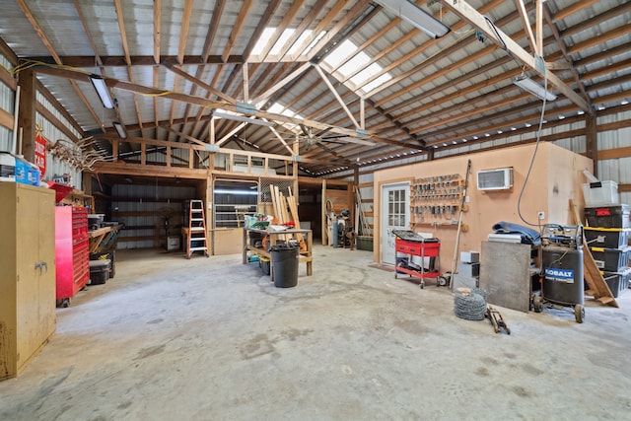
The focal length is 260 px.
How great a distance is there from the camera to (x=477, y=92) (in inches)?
245

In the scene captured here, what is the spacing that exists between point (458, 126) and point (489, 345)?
660cm

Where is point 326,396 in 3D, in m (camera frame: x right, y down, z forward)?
(0.08, 1.35, 1.91)

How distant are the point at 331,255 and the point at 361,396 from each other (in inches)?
262

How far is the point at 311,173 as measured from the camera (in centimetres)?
1530

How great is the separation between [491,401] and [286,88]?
25.9 feet

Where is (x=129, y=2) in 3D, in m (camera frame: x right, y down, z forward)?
(-2.26, -2.53, 3.20)

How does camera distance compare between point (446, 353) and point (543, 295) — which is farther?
point (543, 295)

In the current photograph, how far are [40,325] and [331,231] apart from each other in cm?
927

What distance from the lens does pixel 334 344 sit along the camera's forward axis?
268cm

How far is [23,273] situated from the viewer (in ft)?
7.39

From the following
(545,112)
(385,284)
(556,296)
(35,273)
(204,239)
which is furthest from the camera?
(204,239)

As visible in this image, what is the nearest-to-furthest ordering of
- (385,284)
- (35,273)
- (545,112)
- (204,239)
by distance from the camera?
(35,273) → (385,284) → (545,112) → (204,239)

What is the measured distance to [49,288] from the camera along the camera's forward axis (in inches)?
107

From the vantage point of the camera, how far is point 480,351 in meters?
2.55

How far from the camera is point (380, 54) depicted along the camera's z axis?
5.54 meters

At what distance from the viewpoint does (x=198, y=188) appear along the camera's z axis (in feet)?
34.6

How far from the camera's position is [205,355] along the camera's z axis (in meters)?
2.48

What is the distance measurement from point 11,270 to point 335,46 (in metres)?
6.19

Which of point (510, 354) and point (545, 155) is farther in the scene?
point (545, 155)

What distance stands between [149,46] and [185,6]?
124cm

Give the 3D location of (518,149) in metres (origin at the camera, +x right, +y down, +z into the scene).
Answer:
(3.38, -1.02, 4.39)
